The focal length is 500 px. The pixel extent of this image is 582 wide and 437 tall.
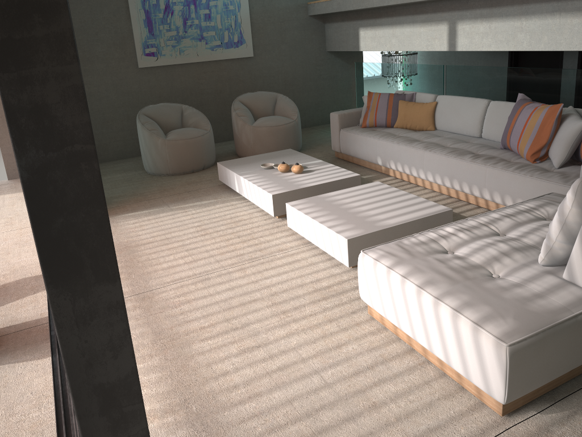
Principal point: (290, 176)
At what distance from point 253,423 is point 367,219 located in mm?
1749

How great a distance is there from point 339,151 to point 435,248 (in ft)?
11.6

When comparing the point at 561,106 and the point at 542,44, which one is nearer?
the point at 561,106

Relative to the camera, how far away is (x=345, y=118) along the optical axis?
602 cm

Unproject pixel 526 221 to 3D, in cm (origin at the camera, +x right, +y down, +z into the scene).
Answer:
(136, 26, 291)

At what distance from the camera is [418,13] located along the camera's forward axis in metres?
6.16

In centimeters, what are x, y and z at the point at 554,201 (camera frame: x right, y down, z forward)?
(167, 16, 318)

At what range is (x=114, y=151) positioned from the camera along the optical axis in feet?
23.1

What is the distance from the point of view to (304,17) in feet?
26.0

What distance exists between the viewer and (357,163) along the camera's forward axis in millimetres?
5845

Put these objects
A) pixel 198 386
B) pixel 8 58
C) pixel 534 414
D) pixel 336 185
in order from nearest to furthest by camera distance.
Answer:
pixel 8 58, pixel 534 414, pixel 198 386, pixel 336 185

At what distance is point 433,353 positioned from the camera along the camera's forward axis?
228 centimetres

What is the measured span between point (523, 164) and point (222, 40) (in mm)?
4836

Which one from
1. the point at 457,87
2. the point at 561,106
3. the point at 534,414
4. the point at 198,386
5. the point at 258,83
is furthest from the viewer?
the point at 258,83

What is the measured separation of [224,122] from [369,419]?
6.06m

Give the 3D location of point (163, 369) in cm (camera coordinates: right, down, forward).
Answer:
(-63, 96, 249)

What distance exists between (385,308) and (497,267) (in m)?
0.58

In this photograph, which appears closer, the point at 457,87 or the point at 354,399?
the point at 354,399

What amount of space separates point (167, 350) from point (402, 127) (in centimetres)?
386

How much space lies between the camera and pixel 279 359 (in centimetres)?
250

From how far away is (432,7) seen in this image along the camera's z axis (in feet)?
19.4

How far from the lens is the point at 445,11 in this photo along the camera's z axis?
5.76 metres

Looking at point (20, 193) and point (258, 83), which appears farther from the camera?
point (258, 83)
